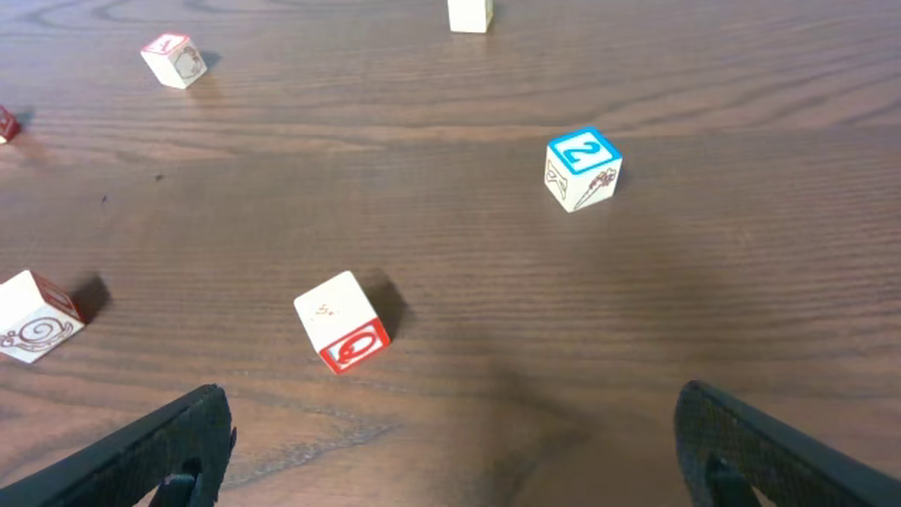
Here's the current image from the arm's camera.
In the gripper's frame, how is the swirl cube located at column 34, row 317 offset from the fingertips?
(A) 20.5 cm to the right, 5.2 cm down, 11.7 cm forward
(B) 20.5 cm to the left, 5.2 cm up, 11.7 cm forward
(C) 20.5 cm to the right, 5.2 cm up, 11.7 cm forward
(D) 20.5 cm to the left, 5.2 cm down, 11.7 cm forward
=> (D) 20.5 cm to the left, 5.2 cm down, 11.7 cm forward
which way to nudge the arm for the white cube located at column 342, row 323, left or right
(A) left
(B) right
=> (A) left
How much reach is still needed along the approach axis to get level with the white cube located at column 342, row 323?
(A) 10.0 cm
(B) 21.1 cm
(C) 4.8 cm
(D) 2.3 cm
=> (A) 10.0 cm
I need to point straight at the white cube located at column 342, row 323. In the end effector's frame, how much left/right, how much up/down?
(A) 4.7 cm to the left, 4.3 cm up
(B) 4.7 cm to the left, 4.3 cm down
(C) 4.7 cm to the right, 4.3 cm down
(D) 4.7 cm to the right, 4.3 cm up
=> (B) 4.7 cm to the left, 4.3 cm down
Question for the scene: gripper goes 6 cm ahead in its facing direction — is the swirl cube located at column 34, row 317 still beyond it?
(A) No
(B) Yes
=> (B) Yes
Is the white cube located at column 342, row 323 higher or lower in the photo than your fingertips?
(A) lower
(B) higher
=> (B) higher
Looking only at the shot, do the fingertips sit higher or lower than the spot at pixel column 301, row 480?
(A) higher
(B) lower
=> (A) higher
